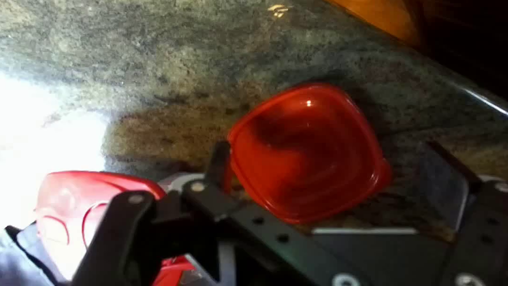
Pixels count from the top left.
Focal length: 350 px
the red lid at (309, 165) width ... 16cm.
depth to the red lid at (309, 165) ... 40cm.
